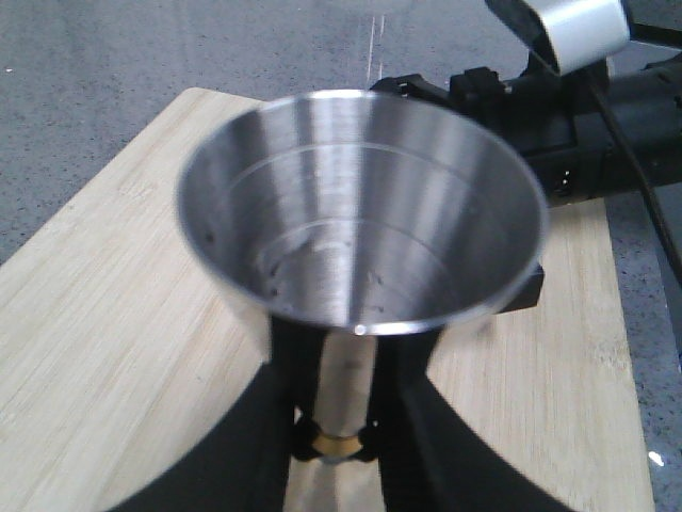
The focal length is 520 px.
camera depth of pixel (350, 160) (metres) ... 0.110
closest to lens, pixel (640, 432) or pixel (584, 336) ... pixel (640, 432)
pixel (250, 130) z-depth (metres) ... 0.097
